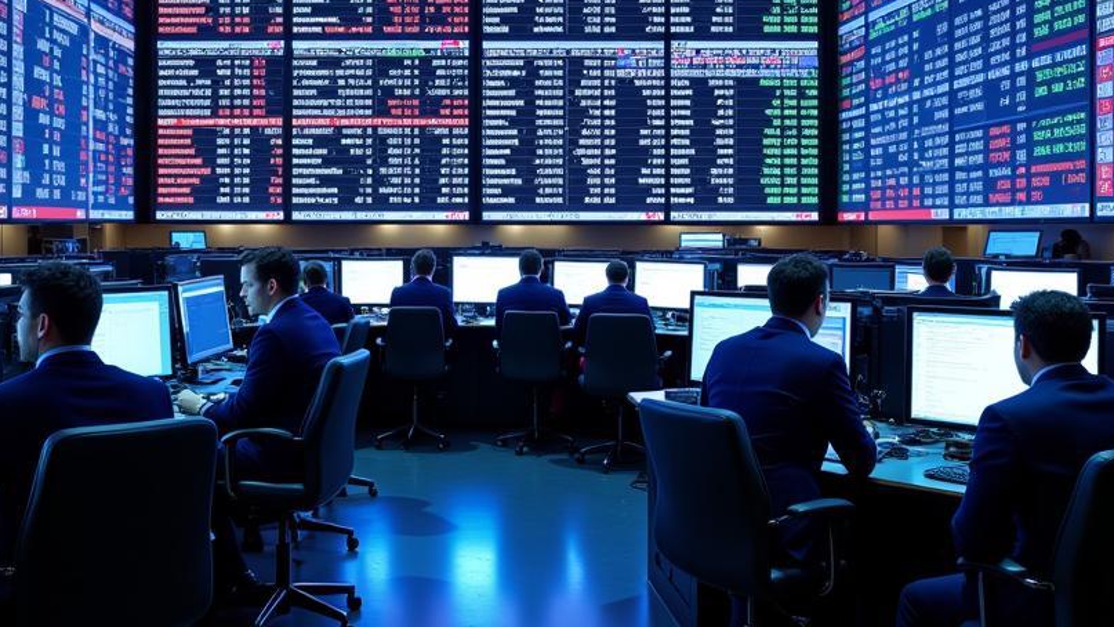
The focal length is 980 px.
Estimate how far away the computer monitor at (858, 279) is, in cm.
566.0
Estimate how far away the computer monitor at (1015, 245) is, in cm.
556.2
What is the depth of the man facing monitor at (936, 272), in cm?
450.8
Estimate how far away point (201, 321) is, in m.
4.234
